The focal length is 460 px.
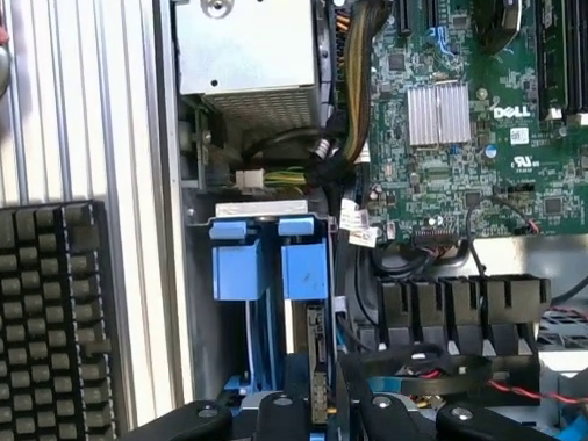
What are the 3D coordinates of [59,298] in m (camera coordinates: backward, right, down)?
(-0.365, -0.190, 0.064)

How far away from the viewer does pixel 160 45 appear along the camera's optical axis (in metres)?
0.21

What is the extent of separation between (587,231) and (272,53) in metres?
0.28

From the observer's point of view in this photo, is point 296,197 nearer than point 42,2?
Yes

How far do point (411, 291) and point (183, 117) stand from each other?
16.9cm

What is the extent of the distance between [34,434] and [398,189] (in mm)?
360

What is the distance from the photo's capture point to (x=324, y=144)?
0.36 meters

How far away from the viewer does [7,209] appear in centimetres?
37.5

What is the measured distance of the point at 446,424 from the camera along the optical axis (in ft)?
0.32

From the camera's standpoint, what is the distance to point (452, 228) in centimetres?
35.0

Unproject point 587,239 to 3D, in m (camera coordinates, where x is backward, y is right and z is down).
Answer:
(-0.353, 0.227, 0.015)

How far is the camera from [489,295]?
275 mm

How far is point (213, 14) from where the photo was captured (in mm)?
210

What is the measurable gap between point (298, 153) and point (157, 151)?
12.4cm

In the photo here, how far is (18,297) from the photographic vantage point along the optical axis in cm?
37.1

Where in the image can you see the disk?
[315,392]

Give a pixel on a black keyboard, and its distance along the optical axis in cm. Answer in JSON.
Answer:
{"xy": [33, 339], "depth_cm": 37.0}

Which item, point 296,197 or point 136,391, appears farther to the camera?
point 136,391

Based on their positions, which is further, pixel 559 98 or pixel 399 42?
pixel 399 42
